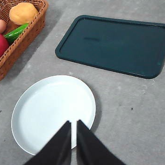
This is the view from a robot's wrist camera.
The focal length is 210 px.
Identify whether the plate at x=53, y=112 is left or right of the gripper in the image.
Left.

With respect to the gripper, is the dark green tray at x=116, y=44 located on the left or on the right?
Right.

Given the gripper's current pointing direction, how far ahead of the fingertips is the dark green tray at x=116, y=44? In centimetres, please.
Approximately 41.3 cm.

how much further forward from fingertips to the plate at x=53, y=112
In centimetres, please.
Approximately 29.4 cm.

